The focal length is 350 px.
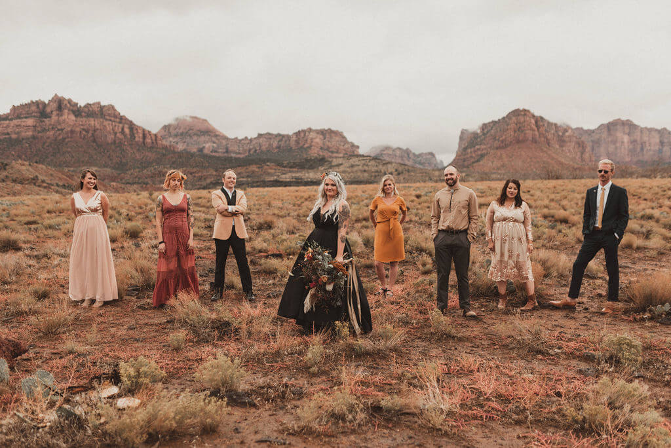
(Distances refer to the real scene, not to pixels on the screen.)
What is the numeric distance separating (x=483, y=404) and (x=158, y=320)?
16.3 ft

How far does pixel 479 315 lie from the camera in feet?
20.2

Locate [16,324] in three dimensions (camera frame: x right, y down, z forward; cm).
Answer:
(-488, 154, 537)

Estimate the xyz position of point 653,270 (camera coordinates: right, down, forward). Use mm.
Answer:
(7761, 1143, 8570)

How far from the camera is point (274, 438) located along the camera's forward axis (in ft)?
9.34

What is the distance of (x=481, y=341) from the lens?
5.00m

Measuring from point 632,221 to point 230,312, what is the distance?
1530 centimetres

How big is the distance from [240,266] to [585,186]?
2948 centimetres

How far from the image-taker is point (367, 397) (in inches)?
137

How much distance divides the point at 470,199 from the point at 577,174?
204 ft

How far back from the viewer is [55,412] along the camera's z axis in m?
2.80

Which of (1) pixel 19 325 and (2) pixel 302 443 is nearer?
(2) pixel 302 443

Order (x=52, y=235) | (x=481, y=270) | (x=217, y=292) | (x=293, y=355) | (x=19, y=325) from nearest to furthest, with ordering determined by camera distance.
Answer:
1. (x=293, y=355)
2. (x=19, y=325)
3. (x=217, y=292)
4. (x=481, y=270)
5. (x=52, y=235)

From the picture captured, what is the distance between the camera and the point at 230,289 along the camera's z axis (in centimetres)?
761

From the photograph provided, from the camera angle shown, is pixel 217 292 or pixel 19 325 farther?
pixel 217 292

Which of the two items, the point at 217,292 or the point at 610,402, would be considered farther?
the point at 217,292

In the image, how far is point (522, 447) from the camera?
9.05 ft

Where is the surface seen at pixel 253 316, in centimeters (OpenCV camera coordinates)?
(-133, 149, 568)

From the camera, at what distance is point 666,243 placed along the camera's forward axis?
1074 cm

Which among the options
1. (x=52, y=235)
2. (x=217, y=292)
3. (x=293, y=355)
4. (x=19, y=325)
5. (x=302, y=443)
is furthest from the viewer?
(x=52, y=235)

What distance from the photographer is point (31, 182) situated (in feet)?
149

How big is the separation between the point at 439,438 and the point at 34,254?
438 inches

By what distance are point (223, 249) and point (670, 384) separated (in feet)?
21.5
